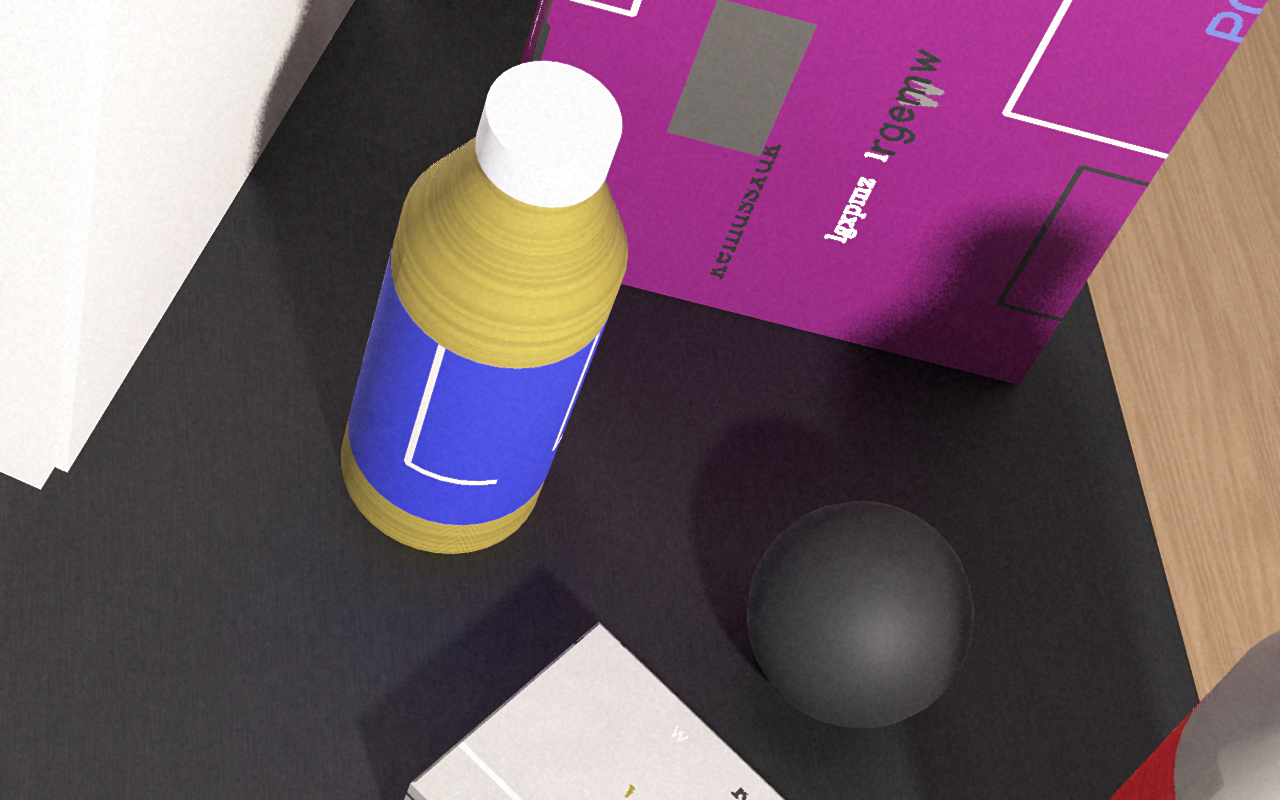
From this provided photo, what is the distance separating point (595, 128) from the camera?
0.552 m

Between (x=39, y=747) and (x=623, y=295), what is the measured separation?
20.8 centimetres

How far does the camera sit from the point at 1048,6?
0.605 metres

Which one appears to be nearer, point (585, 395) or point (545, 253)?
point (545, 253)

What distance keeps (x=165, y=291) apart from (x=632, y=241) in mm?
127

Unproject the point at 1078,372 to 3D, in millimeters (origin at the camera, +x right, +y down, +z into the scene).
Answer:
(126, -8, 737)

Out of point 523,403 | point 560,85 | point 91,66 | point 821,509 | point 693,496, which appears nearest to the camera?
point 91,66

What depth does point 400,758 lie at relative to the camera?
0.623m

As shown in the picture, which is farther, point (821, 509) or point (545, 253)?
point (821, 509)

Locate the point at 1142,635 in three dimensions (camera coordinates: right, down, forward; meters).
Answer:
(0.136, 0.064, 0.693)

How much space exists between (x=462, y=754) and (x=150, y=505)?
11.1 centimetres

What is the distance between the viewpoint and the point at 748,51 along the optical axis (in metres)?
0.632

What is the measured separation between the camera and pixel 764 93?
2.111 feet

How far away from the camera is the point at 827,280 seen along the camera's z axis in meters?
0.702

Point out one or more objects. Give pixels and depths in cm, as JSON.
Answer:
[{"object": "bottle", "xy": [489, 316], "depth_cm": 57.1}]

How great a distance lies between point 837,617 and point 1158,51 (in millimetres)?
156

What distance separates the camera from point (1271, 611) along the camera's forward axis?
166.6 cm

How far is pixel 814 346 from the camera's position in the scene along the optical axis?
2.363 ft
